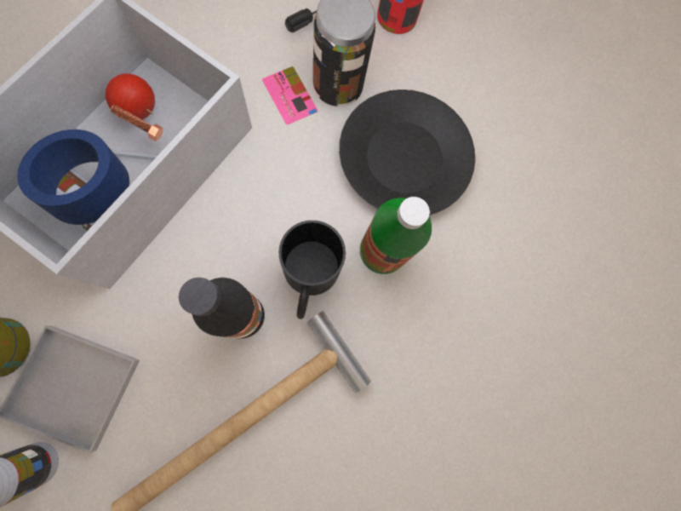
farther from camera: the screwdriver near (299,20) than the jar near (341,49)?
yes
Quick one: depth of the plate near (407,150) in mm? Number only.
622
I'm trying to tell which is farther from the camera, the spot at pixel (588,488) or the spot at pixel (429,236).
spot at pixel (588,488)
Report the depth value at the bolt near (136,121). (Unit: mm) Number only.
546
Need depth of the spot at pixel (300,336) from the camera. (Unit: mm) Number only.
556
